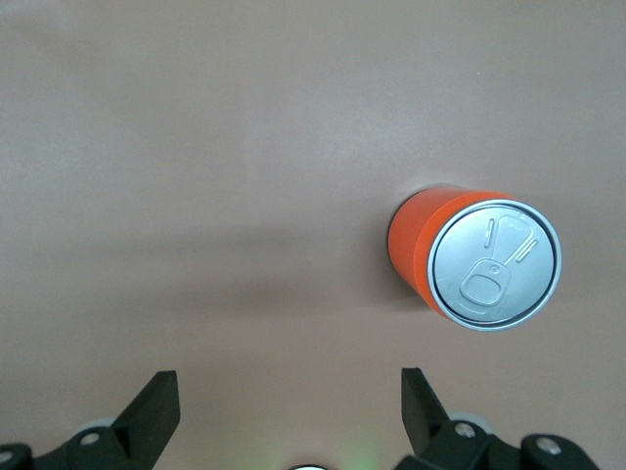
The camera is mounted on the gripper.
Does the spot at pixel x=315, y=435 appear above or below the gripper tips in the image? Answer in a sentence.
In the image, the spot at pixel x=315, y=435 is below the gripper tips.
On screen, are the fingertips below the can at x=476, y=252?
Yes.
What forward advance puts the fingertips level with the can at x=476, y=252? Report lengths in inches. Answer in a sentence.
Counting only the direction the gripper points, the can at x=476, y=252 is ahead of the jaw tips by 11.6 in.
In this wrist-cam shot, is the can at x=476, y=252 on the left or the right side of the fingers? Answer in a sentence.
The side of the gripper that the can at x=476, y=252 is on is the right.
